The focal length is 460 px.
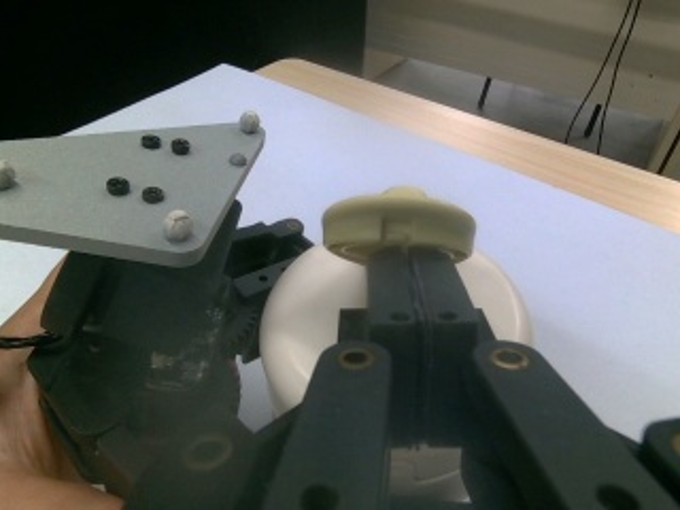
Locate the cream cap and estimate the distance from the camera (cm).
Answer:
[402, 222], 9.6 cm

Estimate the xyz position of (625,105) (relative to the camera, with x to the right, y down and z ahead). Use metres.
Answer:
(0.801, -0.420, 1.243)

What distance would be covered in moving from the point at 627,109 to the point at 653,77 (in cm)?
10.3

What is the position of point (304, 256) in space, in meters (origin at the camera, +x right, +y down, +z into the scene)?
(-0.011, 0.000, 0.143)

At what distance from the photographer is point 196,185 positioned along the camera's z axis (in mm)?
105

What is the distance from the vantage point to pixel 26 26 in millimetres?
681

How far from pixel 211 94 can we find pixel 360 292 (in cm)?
42.3

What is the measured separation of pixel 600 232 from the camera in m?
0.310

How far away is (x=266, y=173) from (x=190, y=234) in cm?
29.8

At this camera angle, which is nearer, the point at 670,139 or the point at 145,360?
the point at 145,360

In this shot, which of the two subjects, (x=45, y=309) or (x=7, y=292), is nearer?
(x=45, y=309)

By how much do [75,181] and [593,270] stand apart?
287mm

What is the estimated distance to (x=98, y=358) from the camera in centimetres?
12.3

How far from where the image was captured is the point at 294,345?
0.118 metres

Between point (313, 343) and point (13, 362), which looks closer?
point (313, 343)

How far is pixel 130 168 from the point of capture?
0.344 feet

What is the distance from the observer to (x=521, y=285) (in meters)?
0.280

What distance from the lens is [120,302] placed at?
4.26 inches
